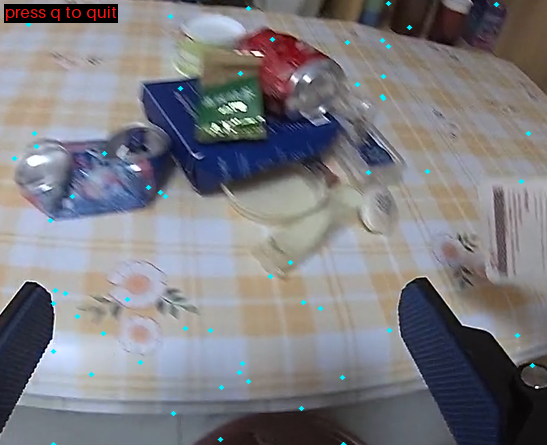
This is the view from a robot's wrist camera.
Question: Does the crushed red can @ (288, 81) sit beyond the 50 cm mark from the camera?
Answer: No.

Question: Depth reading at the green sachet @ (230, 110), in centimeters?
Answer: Approx. 35.0 cm.

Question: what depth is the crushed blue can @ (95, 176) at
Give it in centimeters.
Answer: Approx. 33.8 cm.

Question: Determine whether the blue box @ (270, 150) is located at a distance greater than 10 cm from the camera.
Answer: Yes.

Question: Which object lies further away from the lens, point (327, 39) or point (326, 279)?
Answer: Point (327, 39).

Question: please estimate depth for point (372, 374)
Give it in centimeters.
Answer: Approx. 30.3 cm.

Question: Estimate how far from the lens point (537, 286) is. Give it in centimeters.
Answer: Approx. 24.0 cm.

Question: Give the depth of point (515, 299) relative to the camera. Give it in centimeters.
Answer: Approx. 36.6 cm.

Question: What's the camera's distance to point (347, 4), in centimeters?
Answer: Approx. 70.9 cm.

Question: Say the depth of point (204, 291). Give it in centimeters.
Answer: Approx. 30.7 cm.

